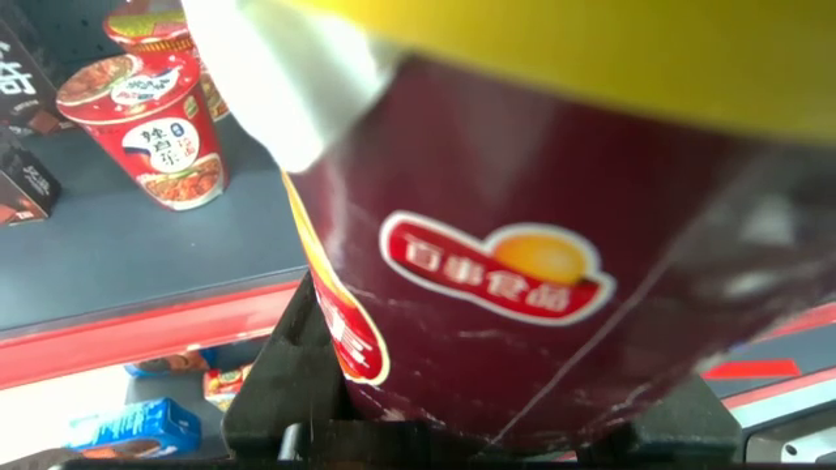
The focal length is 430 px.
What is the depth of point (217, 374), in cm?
60.5
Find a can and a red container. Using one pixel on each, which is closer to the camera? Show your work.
Can: pixel (146, 26), depth ≈ 36.4 cm
Red container: pixel (132, 97), depth ≈ 29.8 cm
Depths: 29.8 < 36.4
Closer: red container
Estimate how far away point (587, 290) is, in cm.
4.2
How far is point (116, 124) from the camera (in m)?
0.285
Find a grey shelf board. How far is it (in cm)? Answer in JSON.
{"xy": [120, 259], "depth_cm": 33.8}
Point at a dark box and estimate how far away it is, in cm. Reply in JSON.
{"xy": [30, 188], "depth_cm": 35.1}
